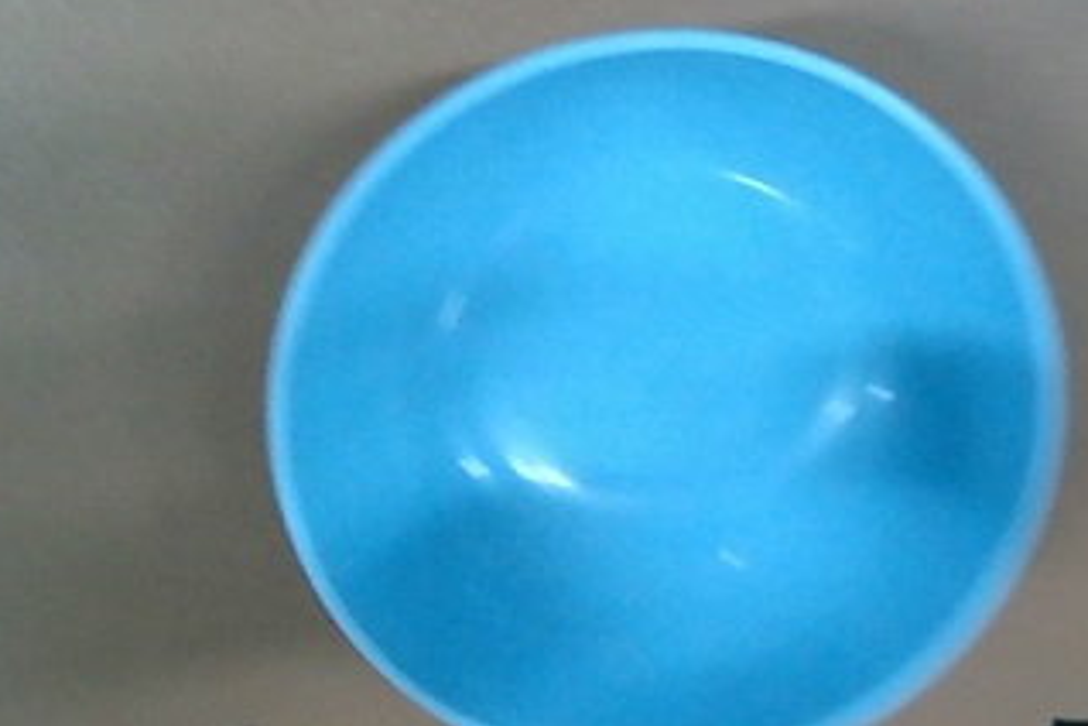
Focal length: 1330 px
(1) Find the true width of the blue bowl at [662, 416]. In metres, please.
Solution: Maybe 0.132 m.
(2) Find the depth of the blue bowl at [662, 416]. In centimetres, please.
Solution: Looks like 27.0 cm.
